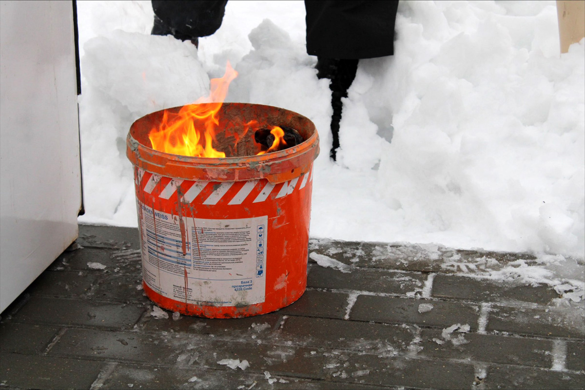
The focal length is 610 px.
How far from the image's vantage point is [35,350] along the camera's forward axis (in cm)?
206

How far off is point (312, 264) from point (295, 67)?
4.75 feet

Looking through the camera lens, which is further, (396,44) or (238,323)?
(396,44)

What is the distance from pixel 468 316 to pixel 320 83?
172 centimetres

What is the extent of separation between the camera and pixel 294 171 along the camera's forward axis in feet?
6.95

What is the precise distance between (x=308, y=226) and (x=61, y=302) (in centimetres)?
98

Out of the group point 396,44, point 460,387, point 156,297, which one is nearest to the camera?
point 460,387

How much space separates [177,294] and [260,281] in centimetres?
31

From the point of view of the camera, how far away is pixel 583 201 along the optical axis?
2752 millimetres

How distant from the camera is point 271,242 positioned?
2.17 meters

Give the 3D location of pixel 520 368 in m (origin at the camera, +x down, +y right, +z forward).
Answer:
(0.57, 0.75, 2.00)

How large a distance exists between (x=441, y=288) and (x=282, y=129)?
897 millimetres

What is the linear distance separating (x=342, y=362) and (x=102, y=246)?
1296mm

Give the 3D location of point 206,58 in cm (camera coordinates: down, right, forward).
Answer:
(-99, -62, 444)

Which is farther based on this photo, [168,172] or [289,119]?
[289,119]

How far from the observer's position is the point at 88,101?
11.1 feet

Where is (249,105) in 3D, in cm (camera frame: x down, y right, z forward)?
(-37, -18, 252)

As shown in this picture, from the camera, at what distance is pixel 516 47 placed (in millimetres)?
3693

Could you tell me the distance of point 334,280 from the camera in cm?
252

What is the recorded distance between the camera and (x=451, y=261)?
264 cm

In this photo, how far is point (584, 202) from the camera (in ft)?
9.02

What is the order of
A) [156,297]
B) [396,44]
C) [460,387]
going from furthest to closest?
1. [396,44]
2. [156,297]
3. [460,387]

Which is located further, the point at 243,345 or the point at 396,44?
the point at 396,44
